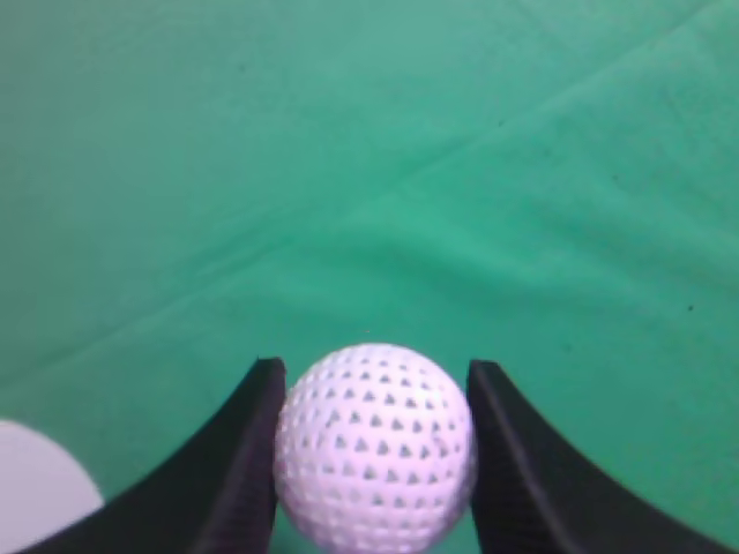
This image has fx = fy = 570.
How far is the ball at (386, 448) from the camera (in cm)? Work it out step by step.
Real span ≈ 3.3 cm
Endpoints: (276, 448), (471, 448)
Span in pixels = 471 − 276 = 195 px
Distance = focal length × real span / span in pixels = 570 × 3.3 / 195 = 9.6 cm
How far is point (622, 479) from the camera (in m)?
0.212
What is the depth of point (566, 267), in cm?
20.2
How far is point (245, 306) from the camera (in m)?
0.208
